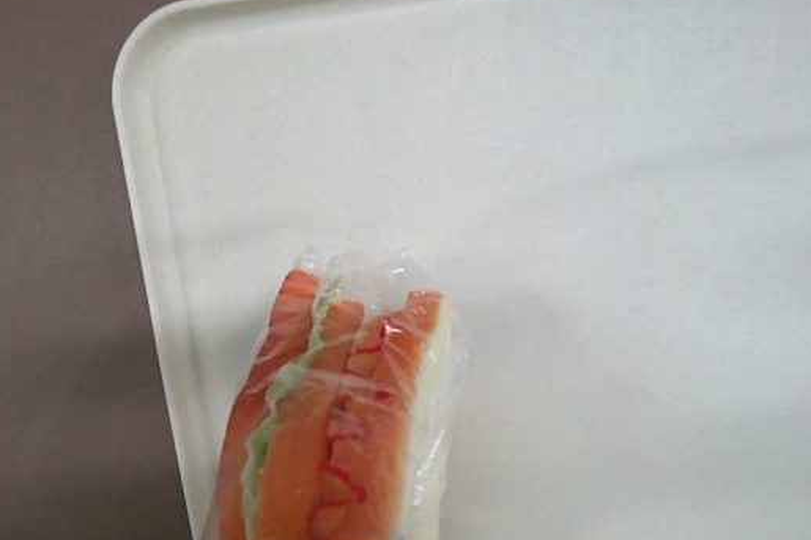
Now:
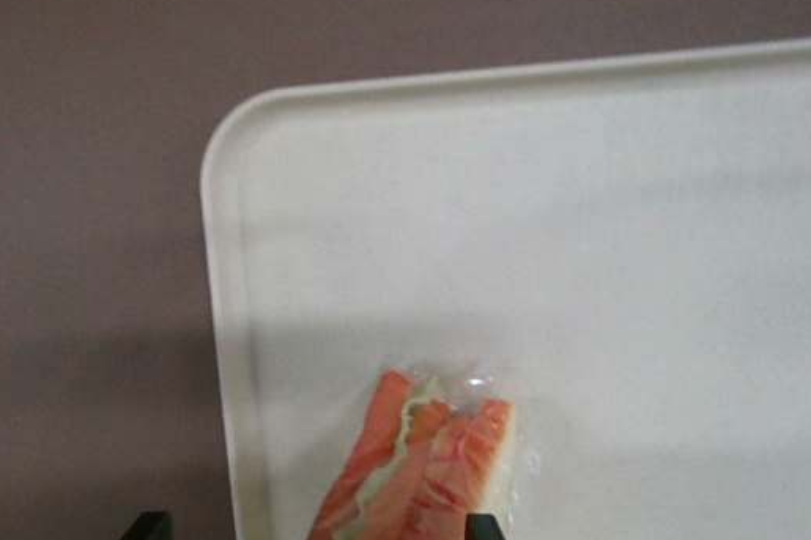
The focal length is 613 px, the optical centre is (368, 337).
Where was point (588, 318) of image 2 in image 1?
[498, 212]
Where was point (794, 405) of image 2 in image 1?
[698, 283]
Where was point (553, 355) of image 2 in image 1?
[468, 250]
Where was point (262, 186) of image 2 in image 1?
[174, 102]
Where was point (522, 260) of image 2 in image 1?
[431, 159]
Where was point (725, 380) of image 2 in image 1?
[632, 263]
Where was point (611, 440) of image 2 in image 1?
[529, 329]
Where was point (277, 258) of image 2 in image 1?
[195, 174]
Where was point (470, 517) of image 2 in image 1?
on the gripper
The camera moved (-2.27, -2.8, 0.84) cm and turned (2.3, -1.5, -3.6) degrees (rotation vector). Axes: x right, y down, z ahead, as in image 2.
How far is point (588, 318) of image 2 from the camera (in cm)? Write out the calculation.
Same point in image 1: (498, 212)
Lens distortion: small
Corrected for the turn = (498, 212) rotated by (-2.3, 1.5, 3.6) degrees = (521, 246)
Disparity in y = 246 − 318 = -72 px
Pixels from centre = 246 − 337 = -91 px
Depth = (focal length × move down − pixels from centre × move ahead) ÷ disparity = (613 × (-2.8) − (-91) × 0.84) ÷ (-72) = (-1716.4 − (-76.44)) ÷ (-72) = -1639.96 ÷ (-72) = 22.8 cm
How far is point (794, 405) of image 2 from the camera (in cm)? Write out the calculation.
Same point in image 1: (698, 283)
Lens distortion: small
Corrected for the turn = (698, 283) rotated by (-2.3, 1.5, 3.6) degrees = (720, 329)
Disparity in y = 329 − 405 = -76 px
Pixels from centre = 329 − 337 = -8 px
Depth = (focal length × move down − pixels from centre × move ahead) ÷ disparity = (613 × (-2.8) − (-8) × 0.84) ÷ (-76) = (-1716.4 − (-6.72)) ÷ (-76) = -1709.68 ÷ (-76) = 22.5 cm
